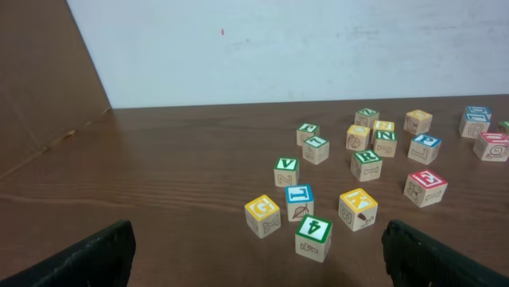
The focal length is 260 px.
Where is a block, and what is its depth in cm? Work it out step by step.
Location: (313, 234)
Edge pixels: (307, 257), (320, 217)
Size in the image = √((320 − 307)² + (257 − 217)²) = 42 px
Real size ≈ 4.1 cm
Distance from the camera = focal length × real size ÷ size in the image = 260 × 4.1 ÷ 42 = 25.4 cm
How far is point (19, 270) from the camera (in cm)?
28.6
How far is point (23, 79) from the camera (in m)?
0.491
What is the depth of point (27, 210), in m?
0.372
